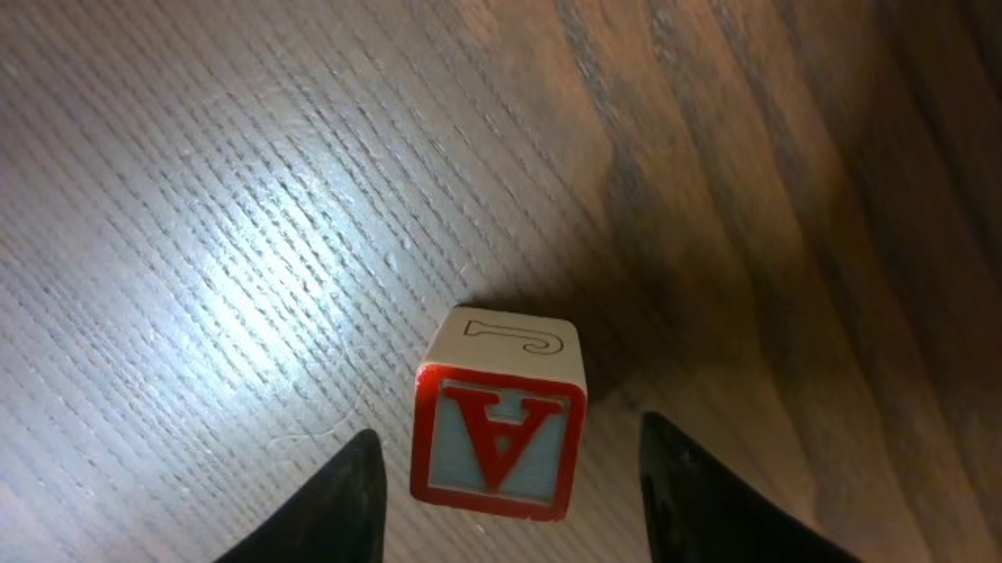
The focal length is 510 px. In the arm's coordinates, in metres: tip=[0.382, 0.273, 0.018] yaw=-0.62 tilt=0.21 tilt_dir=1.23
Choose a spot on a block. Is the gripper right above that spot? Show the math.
Block: at (503, 391)
Spot straight below the gripper: (494, 465)
Error right in the image ~ 0.001 m
Error up in the image ~ 0.017 m
Image right, in the arm's axes = (cos(yaw), sin(yaw)) = (cos(-0.62), sin(-0.62)) = (0.814, -0.581)
Image up, in the arm's axes = (-sin(yaw), cos(yaw)) = (0.581, 0.814)
Move = error right * image right + error up * image up = 0.001 * (0.814, -0.581) + 0.017 * (0.581, 0.814) = (0.011, 0.013) m
Goal = tip + move = (0.382, 0.273) + (0.011, 0.013) = (0.393, 0.286) m
Length of the move = sqrt(0.011**2 + 0.013**2) = 0.017 m
Lined up (within 0.02 m)? 0.017 < 0.02, so yes
